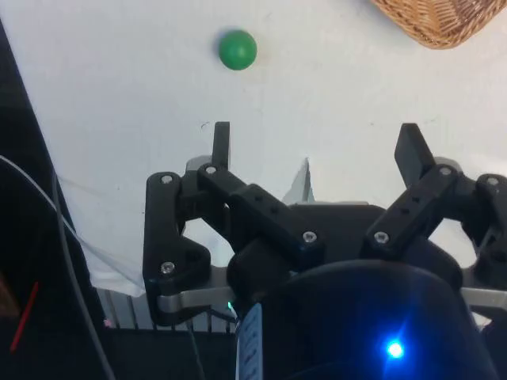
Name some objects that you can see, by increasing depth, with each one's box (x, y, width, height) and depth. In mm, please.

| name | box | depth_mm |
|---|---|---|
| brown wicker basket | [372, 0, 135, 49] | 492 |
| green ball | [219, 30, 38, 40] | 527 |

